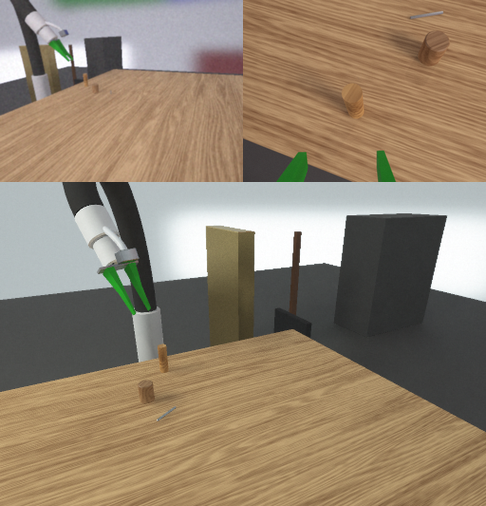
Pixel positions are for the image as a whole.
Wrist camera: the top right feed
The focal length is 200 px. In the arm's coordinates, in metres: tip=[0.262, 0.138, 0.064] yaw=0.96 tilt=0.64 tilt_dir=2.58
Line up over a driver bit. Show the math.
Driver bit: at (426, 14)
Spot straight below the gripper: (356, 163)
Gap right in the image ≈ 0.099 m
Gap up in the image ≈ 0.195 m
Image right, in the arm's axes = (cos(yaw), sin(yaw)) = (cos(0.96), sin(0.96)) = (0.574, 0.819)
Image up, in the arm's axes = (-sin(yaw), cos(yaw)) = (-0.819, 0.574)
Move = gap right × image right + gap up × image up = 0.099 × (0.574, 0.819) + 0.195 × (-0.819, 0.574) = (-0.103, 0.193) m
Goal = tip + move = (0.262, 0.138) + (-0.103, 0.193) = (0.159, 0.331) m
Distance to move = √((-0.103)² + 0.193²) = 0.219 m
Lined up to begin with (within 0.02 m)? 0.219 ≥ 0.02, so no
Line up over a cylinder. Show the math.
Cylinder: at (353, 100)
Spot straight below the gripper: (356, 163)
Gap right in the image ≈ 0.001 m
Gap up in the image ≈ 0.052 m
Image right, in the arm's axes = (cos(yaw), sin(yaw)) = (cos(0.96), sin(0.96)) = (0.574, 0.819)
Image up, in the arm's axes = (-sin(yaw), cos(yaw)) = (-0.819, 0.574)
Move = gap right × image right + gap up × image up = 0.001 × (0.574, 0.819) + 0.052 × (-0.819, 0.574) = (-0.042, 0.031) m
Goal = tip + move = (0.262, 0.138) + (-0.042, 0.031) = (0.220, 0.169) m
Distance to move = √((-0.042)² + 0.031²) = 0.052 m
Lined up to begin with (within 0.02 m)? 0.052 ≥ 0.02, so no
